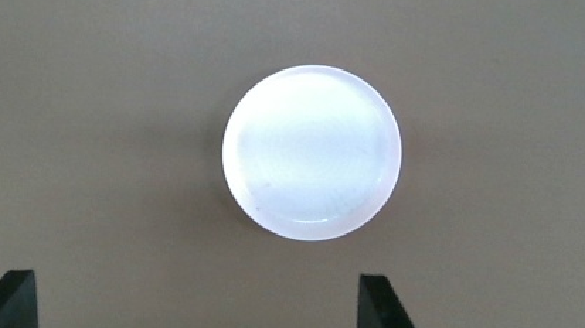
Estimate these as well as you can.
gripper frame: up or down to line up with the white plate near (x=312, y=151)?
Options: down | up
down
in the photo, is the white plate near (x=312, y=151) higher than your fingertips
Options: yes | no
yes
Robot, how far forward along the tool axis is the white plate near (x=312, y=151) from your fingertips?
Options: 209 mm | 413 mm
413 mm
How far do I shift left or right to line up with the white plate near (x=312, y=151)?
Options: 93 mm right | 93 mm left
93 mm right
